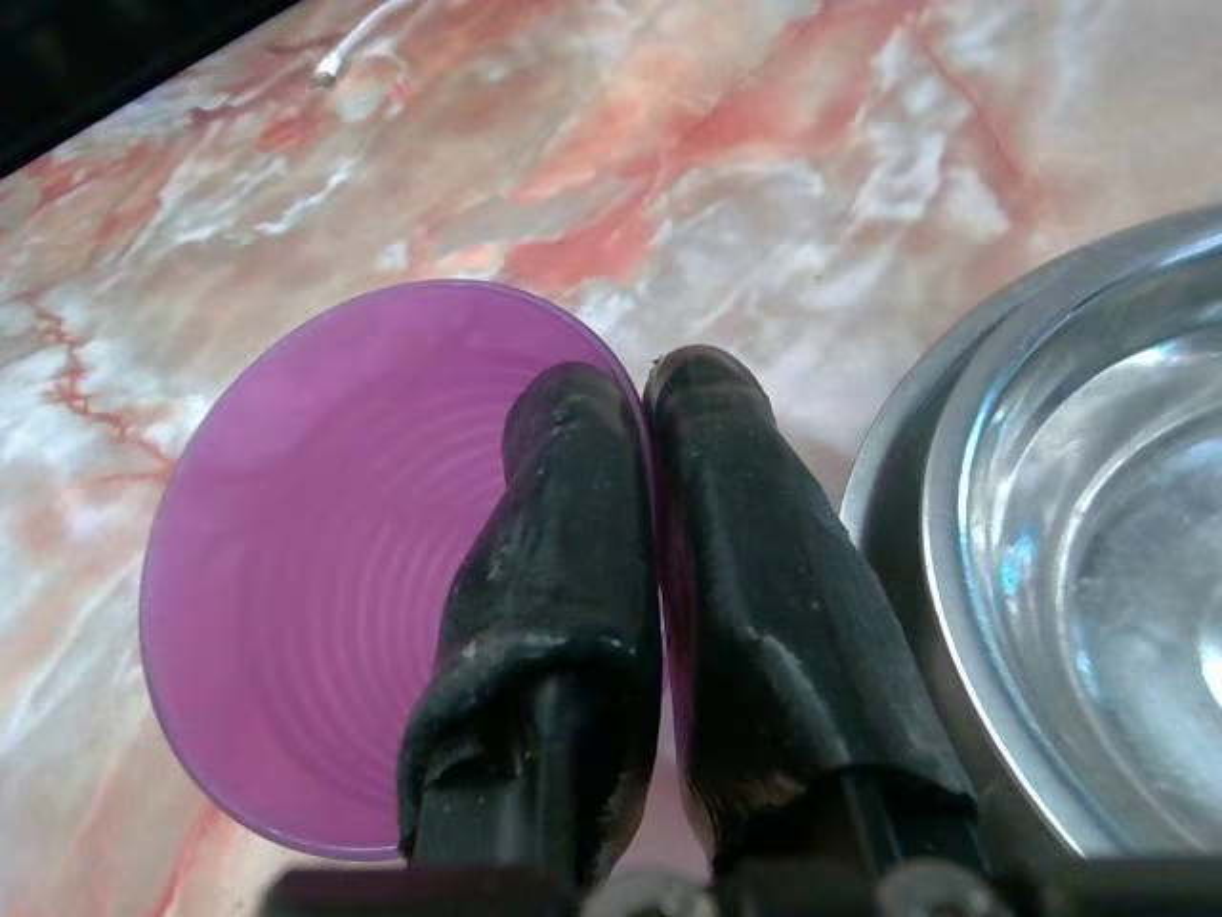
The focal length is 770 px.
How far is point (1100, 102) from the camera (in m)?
0.250
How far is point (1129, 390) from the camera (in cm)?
15.6
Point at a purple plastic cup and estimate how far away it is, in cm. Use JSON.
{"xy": [325, 554], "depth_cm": 13.3}
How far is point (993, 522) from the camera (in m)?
0.141
